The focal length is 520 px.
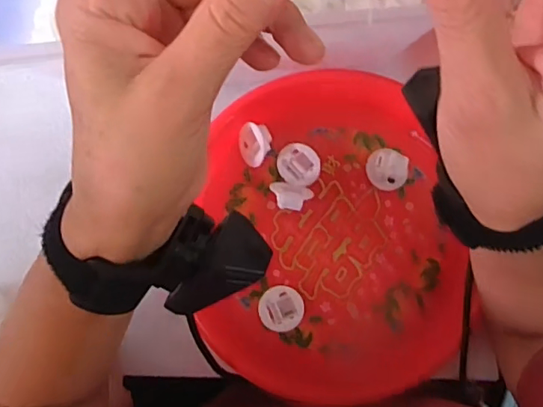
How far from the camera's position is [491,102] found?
156mm

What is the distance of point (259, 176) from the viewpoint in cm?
40.4

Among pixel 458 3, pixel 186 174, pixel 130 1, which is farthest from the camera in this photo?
pixel 186 174

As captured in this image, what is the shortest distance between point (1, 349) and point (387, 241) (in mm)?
278

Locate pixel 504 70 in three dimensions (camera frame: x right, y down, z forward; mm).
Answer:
(69, -39, 154)

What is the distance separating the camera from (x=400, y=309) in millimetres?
403

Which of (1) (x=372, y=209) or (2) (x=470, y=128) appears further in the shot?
(1) (x=372, y=209)

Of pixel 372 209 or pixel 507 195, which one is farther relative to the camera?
pixel 372 209

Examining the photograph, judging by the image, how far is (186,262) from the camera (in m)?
0.255

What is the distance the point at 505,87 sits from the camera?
155 millimetres

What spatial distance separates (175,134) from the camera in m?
0.176

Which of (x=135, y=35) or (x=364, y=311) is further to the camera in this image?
(x=364, y=311)

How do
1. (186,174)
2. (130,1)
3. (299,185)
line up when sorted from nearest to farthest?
(130,1) < (186,174) < (299,185)

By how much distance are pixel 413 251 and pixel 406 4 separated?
0.181 m

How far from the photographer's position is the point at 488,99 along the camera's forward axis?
0.512ft

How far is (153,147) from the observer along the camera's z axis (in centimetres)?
17.5

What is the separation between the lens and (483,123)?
0.529ft

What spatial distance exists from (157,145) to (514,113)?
114 millimetres

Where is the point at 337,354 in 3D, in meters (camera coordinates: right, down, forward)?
(0.051, 0.117, 0.400)

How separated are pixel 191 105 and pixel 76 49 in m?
0.046

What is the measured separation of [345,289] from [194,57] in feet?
0.903

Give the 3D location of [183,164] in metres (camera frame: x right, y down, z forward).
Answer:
(-0.032, -0.014, 0.191)
